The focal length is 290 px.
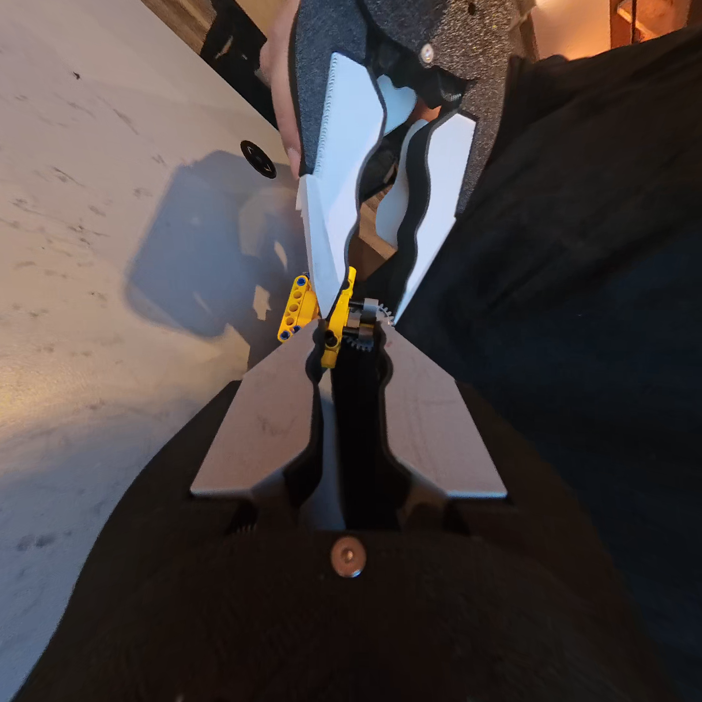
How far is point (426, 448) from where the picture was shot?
72 millimetres

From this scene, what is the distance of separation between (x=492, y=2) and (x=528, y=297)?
0.125 metres

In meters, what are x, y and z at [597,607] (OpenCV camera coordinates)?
(0.040, 0.041, 0.047)

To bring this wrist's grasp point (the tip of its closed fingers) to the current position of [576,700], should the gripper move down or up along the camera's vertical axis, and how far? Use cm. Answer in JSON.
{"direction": "down", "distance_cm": 5.9}

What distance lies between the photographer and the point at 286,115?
12.9 centimetres

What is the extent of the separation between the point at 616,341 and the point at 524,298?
46 millimetres

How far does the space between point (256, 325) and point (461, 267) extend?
5.38 inches

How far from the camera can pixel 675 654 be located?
10.5 centimetres

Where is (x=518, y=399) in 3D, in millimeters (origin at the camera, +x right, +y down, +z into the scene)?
(88, 25, 155)

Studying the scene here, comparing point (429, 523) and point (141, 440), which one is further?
point (141, 440)

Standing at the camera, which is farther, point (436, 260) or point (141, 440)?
point (436, 260)

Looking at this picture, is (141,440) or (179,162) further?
(179,162)

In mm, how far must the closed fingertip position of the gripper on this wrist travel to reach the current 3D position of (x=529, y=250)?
114

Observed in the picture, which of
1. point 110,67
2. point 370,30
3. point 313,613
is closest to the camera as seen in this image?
point 313,613

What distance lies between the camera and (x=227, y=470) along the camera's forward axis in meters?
0.068

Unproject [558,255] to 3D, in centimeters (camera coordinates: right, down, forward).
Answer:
(11.3, -5.2, 16.0)

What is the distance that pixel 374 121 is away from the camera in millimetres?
119

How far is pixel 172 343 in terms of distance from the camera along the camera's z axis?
0.452 ft

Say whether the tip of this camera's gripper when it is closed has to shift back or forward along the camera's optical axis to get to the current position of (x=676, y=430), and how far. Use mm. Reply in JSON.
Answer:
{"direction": "back", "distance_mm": 35}

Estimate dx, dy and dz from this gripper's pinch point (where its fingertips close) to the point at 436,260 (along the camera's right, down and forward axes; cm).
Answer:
(6.1, -4.9, 5.6)

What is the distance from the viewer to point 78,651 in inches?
1.69

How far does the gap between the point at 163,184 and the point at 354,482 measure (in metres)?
0.210

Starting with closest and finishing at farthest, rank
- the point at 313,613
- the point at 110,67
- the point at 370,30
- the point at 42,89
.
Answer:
the point at 313,613 < the point at 370,30 < the point at 42,89 < the point at 110,67

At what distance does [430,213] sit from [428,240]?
1.2 cm

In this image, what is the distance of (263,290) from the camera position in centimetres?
19.7

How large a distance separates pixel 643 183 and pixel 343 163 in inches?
6.15

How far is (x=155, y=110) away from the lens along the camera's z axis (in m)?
0.187
